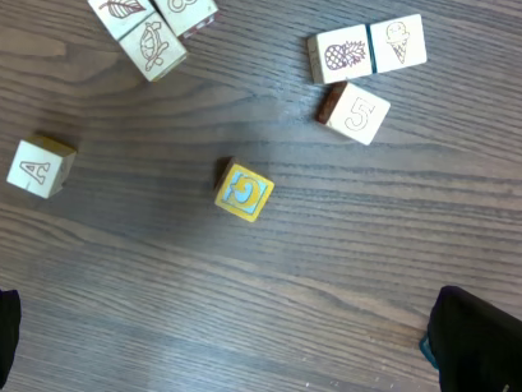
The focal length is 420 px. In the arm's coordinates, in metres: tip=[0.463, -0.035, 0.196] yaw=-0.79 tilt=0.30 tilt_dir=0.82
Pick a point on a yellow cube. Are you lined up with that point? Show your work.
Yellow cube: pixel (245, 188)
Going straight down, the gripper lands at: (209, 167)
Gap right in the image: about 0.023 m
Gap up in the image: about -0.007 m
Image right, in the arm's axes = (cos(yaw), sin(yaw)) = (cos(-0.79), sin(-0.79)) = (0.704, -0.710)
Image up, in the arm's axes = (-sin(yaw), cos(yaw)) = (0.710, 0.704)
Move = gap right * image right + gap up * image up = 0.023 * (0.704, -0.710) + (-0.007) * (0.710, 0.704) = (0.011, -0.021) m
Goal = tip + move = (0.463, -0.035) + (0.011, -0.021) = (0.474, -0.056) m
Distance to move = sqrt(0.011^2 + (-0.021)^2) = 0.024 m
Lined up (within 0.02 m)? 0.024 >= 0.02, so no
